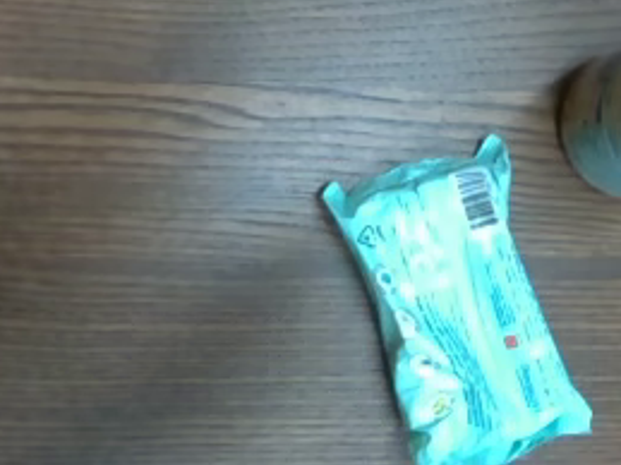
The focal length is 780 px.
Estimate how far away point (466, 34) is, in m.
0.347
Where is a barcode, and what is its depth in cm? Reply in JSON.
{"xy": [471, 178], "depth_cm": 32.0}
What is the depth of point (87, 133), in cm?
31.4
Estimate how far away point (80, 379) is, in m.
0.308
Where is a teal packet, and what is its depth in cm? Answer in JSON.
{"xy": [487, 394], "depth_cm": 30.9}
